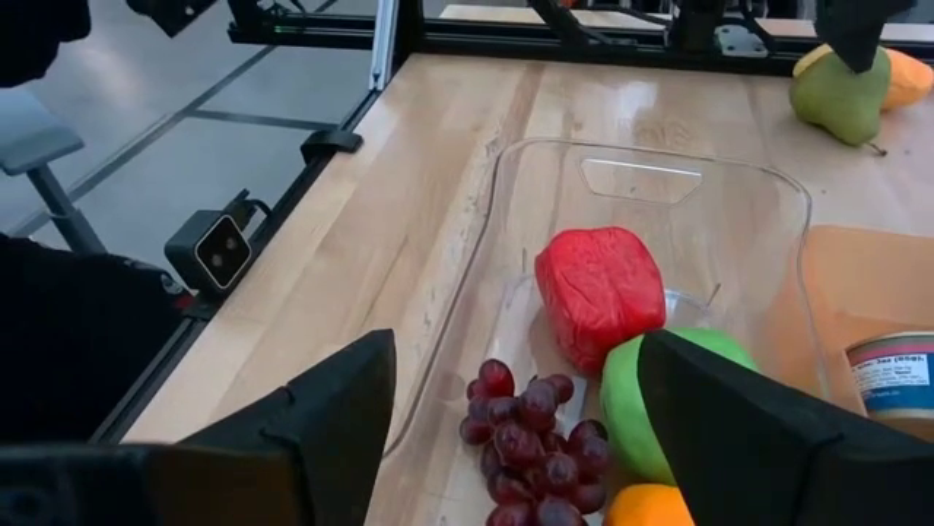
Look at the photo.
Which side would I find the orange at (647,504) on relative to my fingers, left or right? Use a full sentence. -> Compared with the jaws, the orange at (647,504) is off to the right.
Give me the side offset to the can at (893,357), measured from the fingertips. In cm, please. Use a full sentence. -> The left/right displacement of the can at (893,357) relative to the tool tip is 18.4 cm to the right.
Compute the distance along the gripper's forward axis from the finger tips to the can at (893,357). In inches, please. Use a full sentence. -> Along the gripper's pointing direction, the can at (893,357) lies ahead of the fingertips by 3.6 in.
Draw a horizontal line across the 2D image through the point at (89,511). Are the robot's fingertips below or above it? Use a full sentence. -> The robot's fingertips appear above the point at (89,511) in the 2D image.
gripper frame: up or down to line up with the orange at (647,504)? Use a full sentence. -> To aim directly at the orange at (647,504), the end effector must shift, in its own frame, down.
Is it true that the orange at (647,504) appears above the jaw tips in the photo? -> No.
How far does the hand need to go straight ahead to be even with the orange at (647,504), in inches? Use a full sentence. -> The gripper's remaining advance to be level with the orange at (647,504) is 1.9 in.
